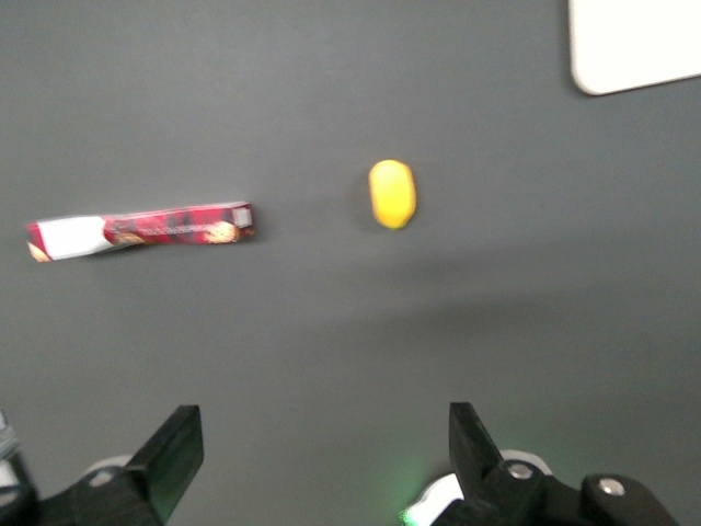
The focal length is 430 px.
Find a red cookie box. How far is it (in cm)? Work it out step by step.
Pixel: (140, 228)
Opposite edges: (26, 243), (252, 219)
Size in pixels = √((252 − 26)² + (243 − 219)²) = 227 px
Real size ≈ 28.5 cm
Depth = focal length × real size ÷ size in pixels = 430 × 28.5 ÷ 227 = 54.0 cm
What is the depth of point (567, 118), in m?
0.510
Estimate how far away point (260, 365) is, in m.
0.601
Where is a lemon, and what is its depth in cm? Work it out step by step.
Pixel: (392, 195)
Opposite edges: (390, 160), (396, 229)
Size in pixels = √((396 − 390)² + (229 − 160)²) = 69 px
Real size ≈ 8.4 cm
Depth = focal length × real size ÷ size in pixels = 430 × 8.4 ÷ 69 = 52.3 cm
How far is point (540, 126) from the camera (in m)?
0.512
